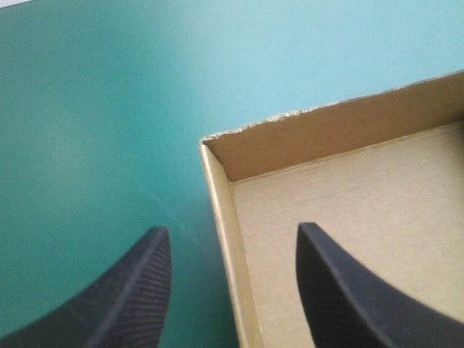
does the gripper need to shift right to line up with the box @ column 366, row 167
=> yes
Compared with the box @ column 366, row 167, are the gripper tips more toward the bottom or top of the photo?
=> The gripper tips are nearer the bottom of the photo than the box @ column 366, row 167.
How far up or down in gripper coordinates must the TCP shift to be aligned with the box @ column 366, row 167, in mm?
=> Move 37 mm down.
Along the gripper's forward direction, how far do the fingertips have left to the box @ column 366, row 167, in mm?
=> 162 mm along the approach axis.
